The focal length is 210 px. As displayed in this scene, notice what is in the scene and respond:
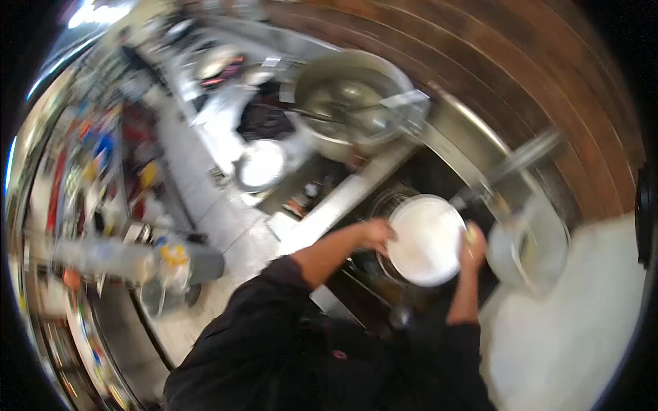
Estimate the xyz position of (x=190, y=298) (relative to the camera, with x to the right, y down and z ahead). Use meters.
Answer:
(-1.270, 0.758, 1.516)

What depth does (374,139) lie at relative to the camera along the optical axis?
18.66 inches

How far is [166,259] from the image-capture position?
106.1 centimetres

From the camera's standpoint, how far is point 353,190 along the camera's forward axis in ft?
1.957

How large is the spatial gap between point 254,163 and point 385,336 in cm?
89.9

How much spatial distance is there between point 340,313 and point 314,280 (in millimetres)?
209

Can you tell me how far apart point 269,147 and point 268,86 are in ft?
1.268

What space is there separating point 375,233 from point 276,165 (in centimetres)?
41.7

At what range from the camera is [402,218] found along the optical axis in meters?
0.519

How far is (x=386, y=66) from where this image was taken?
19.39 inches

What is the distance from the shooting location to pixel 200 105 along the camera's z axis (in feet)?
2.949

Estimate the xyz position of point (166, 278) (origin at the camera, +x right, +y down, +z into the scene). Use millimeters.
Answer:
(-1098, 422, 1056)

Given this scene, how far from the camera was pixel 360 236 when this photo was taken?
0.483 m

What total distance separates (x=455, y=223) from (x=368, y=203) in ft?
1.253

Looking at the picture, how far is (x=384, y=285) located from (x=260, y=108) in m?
0.914

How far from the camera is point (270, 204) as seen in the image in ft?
2.829

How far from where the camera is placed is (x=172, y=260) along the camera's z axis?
1.058 m

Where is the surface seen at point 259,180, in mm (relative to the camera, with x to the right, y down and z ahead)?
(-248, -127, 714)
